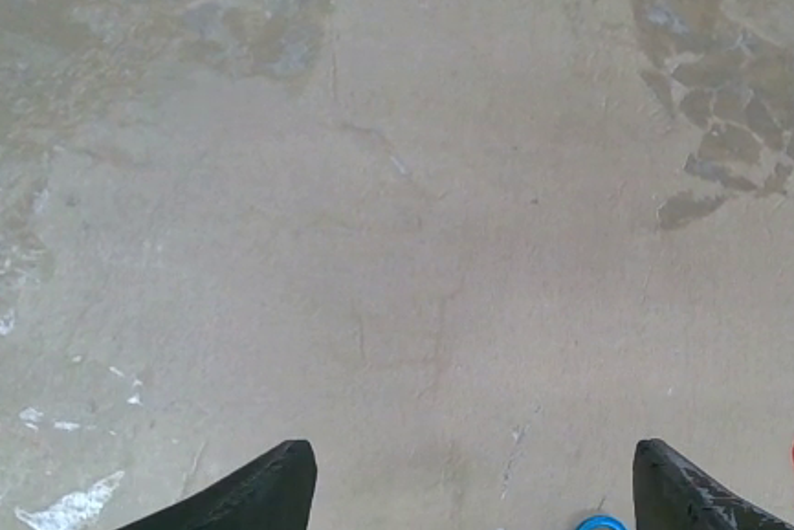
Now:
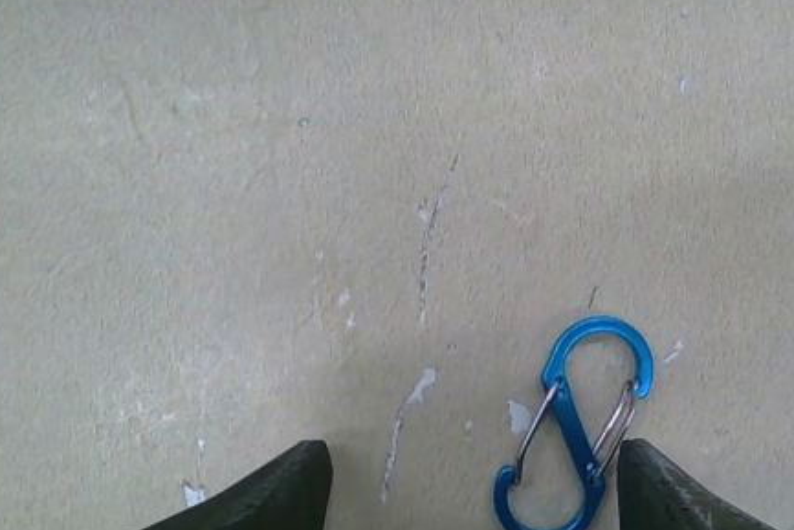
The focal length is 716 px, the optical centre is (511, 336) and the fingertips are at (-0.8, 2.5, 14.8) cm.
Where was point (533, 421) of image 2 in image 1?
out of view
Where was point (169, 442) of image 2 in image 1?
out of view
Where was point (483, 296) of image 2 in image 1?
[540, 490]
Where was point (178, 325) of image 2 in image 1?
[358, 471]
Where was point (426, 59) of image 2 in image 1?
[533, 346]
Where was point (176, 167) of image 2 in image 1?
[379, 376]
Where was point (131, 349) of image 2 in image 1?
[325, 480]
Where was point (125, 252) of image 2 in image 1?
[337, 419]
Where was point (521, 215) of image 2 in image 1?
[570, 446]
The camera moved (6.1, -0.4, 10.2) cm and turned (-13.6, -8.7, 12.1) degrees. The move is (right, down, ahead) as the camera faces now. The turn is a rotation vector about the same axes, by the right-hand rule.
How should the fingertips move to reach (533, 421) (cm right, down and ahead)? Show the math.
Match in image 1: out of view, so can't triangulate
Depth ≈ 15.4 cm
Right of the camera = (x - centre x) * depth / focal length = (533 - 511) * 15.4 / 716 = 0.5 cm
Down from the camera = (y - centre y) * depth / focal length = (421 - 336) * 15.4 / 716 = 1.8 cm
Offset = (right, down, depth) - fingertips = (0.5, 1.8, 15.4) - (-0.8, 2.5, 14.8) = (1.3, -0.7, 0.6) cm
Is that point where the fingertips would close? maybe
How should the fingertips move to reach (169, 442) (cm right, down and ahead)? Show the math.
Match in image 1: out of view, so can't triangulate
Depth ≈ 15.1 cm
Right of the camera = (x - centre x) * depth / focal length = (169 - 511) * 15.1 / 716 = -7.2 cm
Down from the camera = (y - centre y) * depth / focal length = (442 - 336) * 15.1 / 716 = 2.2 cm
Offset = (right, down, depth) - fingertips = (-7.2, 2.2, 15.1) - (-0.8, 2.5, 14.8) = (-6.4, -0.3, 0.3) cm
Is that point where the fingertips would close? no
